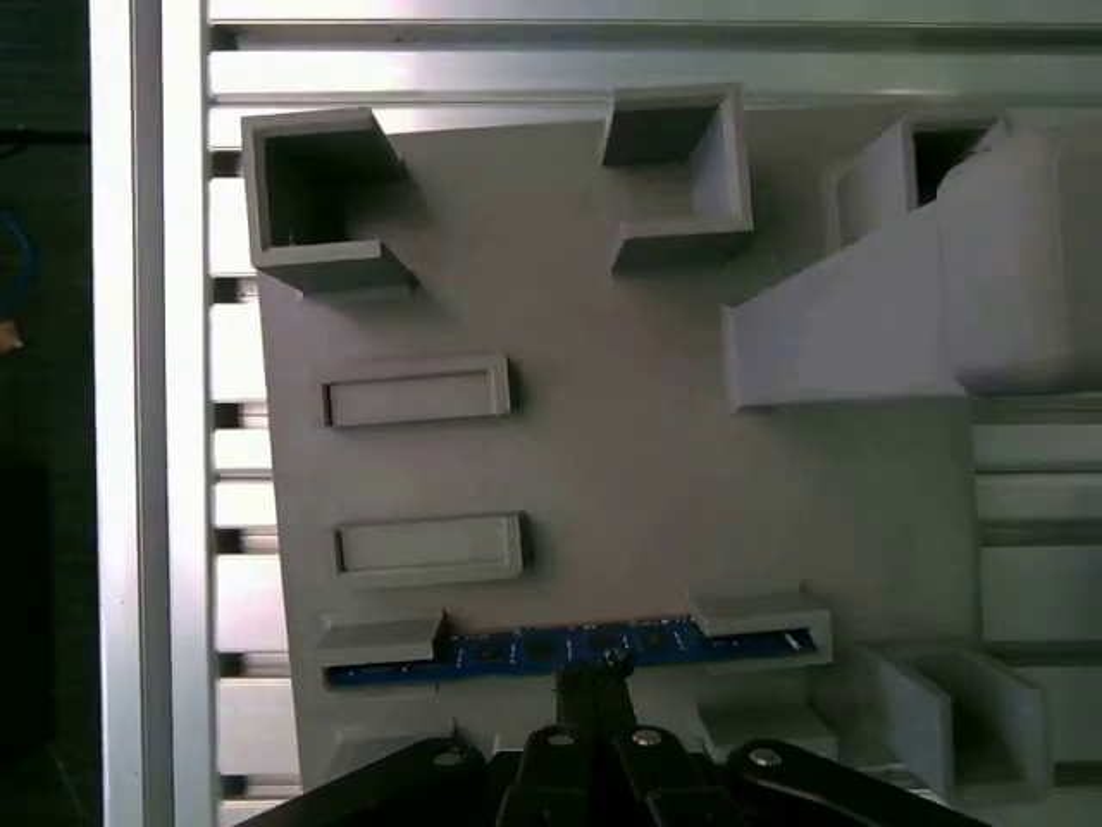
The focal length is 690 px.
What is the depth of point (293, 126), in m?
0.169
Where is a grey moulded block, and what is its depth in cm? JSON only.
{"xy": [315, 164], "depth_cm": 18.9}
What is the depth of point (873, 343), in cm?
12.1
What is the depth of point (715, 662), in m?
0.185
